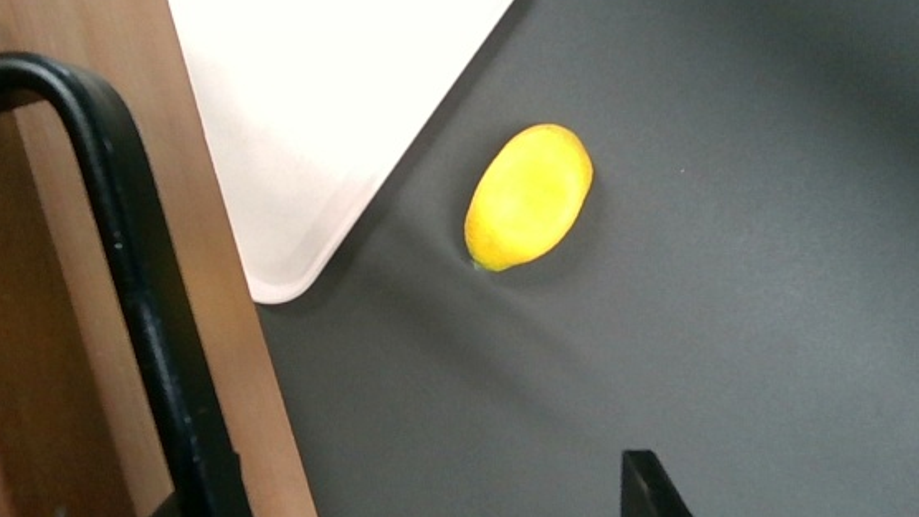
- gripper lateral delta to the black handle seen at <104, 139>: Left: 0.05 metres.
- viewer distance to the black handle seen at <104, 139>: 0.11 metres.
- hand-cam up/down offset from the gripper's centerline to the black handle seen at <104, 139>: Up: 0.08 metres.
